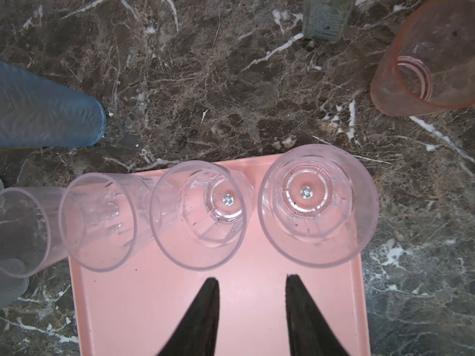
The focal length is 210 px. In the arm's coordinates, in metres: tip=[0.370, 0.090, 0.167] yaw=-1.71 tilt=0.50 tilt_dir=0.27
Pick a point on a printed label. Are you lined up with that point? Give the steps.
Printed label: at (328, 13)
Where the gripper would land: (268, 239)
Gap right in the image ≈ 0.050 m
Gap up in the image ≈ 0.178 m
Image right, in the arm's axes = (cos(yaw), sin(yaw)) = (cos(-1.71), sin(-1.71)) = (-0.139, -0.990)
Image up, in the arm's axes = (-sin(yaw), cos(yaw)) = (0.990, -0.139)
Move = gap right × image right + gap up × image up = 0.050 × (-0.139, -0.990) + 0.178 × (0.990, -0.139) = (0.169, -0.074) m
New position = tip + move = (0.370, 0.090) + (0.169, -0.074) = (0.539, 0.016) m
Distance to move = √(0.169² + (-0.074)²) = 0.184 m
Lined up (within 0.02 m)? 0.184 ≥ 0.02, so no
